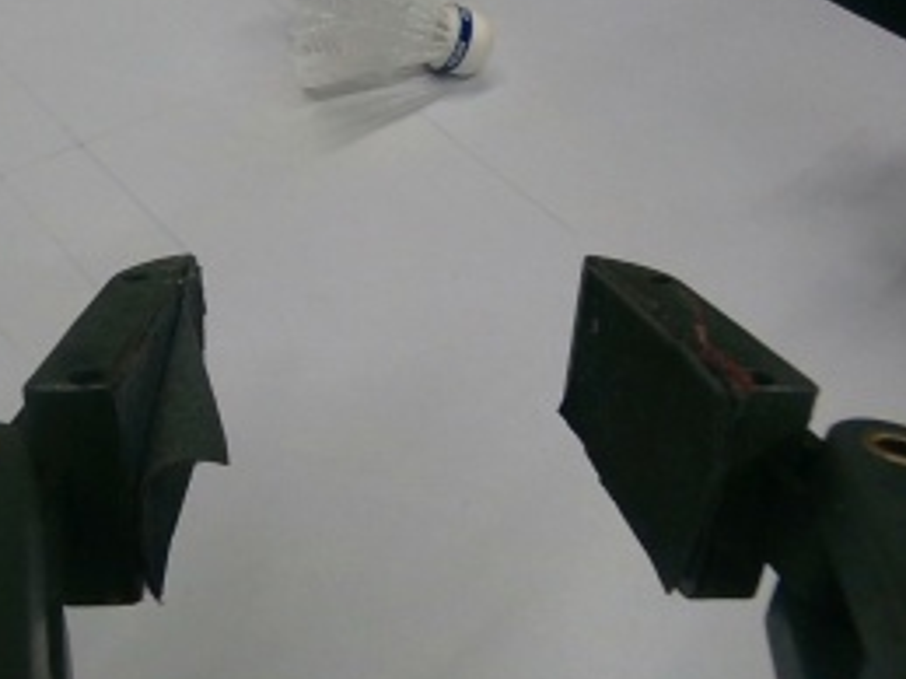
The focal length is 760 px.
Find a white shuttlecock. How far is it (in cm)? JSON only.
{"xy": [379, 26], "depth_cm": 28.8}
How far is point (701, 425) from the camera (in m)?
0.081
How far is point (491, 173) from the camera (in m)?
0.292
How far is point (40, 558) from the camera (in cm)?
6.3
